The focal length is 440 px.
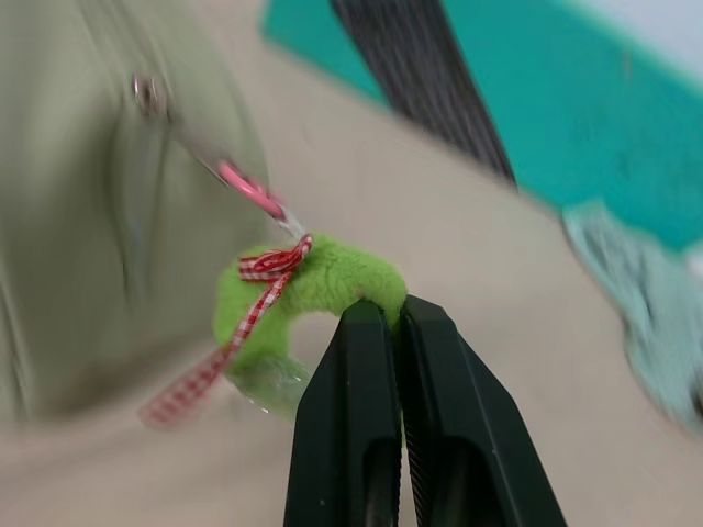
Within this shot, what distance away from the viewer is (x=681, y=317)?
0.400 metres

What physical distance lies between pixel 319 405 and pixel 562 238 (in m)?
0.447

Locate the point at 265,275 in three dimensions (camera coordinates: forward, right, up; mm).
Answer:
(100, -19, -3)

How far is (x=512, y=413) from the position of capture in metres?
0.066

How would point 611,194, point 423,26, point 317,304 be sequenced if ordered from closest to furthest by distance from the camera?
point 317,304 → point 423,26 → point 611,194

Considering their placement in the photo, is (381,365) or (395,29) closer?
(381,365)

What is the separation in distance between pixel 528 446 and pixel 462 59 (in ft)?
1.297

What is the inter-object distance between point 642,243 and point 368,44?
335mm

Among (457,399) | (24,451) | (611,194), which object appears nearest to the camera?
(457,399)

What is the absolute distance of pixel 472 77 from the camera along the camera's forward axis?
396 mm

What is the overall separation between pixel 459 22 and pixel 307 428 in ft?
1.295

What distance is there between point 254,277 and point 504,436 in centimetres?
6.3

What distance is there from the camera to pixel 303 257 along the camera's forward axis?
0.100 metres

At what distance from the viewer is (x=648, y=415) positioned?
1.215 ft

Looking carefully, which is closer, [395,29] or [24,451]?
[24,451]

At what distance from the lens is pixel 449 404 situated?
0.064 m

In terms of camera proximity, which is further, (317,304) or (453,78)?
(453,78)

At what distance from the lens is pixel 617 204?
445 mm

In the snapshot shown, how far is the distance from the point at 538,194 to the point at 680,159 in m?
0.125

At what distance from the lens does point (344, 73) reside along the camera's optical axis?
0.424 m

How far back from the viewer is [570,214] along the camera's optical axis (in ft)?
1.470

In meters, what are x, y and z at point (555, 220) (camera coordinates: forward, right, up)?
(0.459, 0.221, 0.046)

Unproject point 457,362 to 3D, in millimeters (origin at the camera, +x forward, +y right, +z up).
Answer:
(71, 18, -16)
